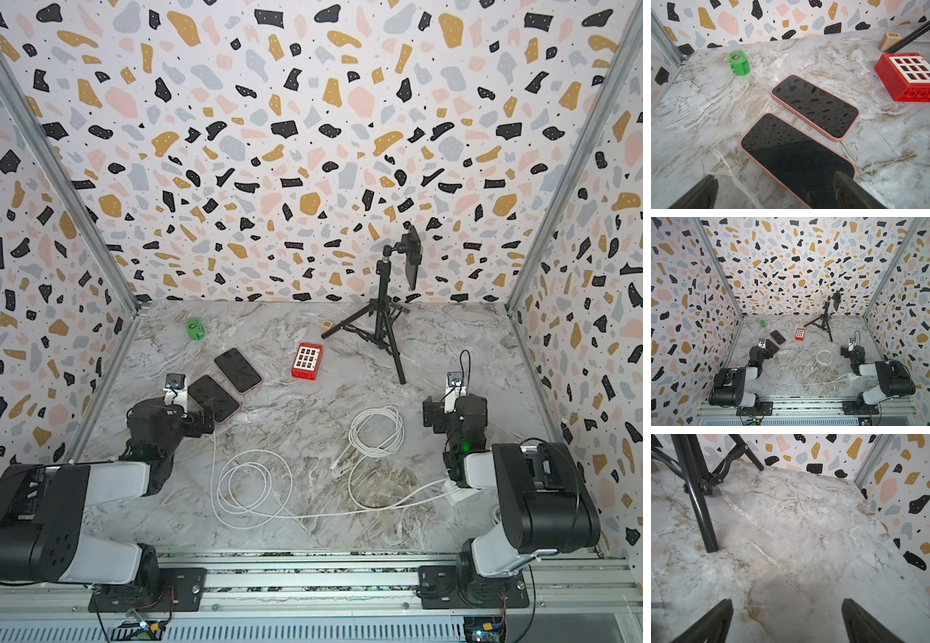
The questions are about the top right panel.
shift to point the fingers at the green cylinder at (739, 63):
Left 8.0 centimetres and up 5.4 centimetres
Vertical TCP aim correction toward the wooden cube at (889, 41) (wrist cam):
Up
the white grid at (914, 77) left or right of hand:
Right
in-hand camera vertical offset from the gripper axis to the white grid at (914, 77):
Up 4.4 centimetres
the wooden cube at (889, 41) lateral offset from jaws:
Right 27.8 centimetres
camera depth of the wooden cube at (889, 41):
29.6 centimetres
